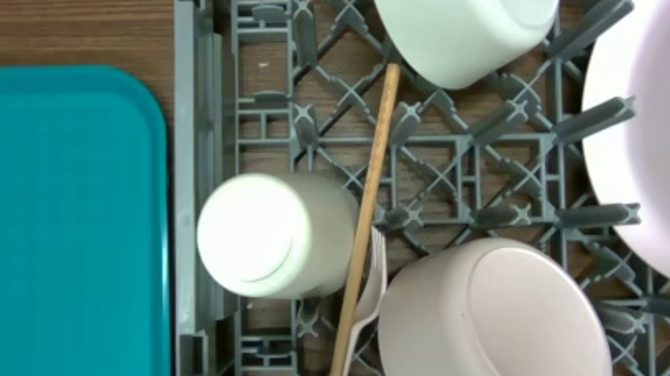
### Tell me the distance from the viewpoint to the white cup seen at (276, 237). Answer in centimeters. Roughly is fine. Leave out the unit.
24

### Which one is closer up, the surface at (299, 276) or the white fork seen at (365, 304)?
surface at (299, 276)

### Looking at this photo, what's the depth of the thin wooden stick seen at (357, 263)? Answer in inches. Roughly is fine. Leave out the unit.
11

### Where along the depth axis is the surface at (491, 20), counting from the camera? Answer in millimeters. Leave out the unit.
252

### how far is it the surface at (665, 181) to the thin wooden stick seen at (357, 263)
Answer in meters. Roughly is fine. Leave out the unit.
0.17

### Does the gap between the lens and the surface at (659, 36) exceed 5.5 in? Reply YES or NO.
YES.

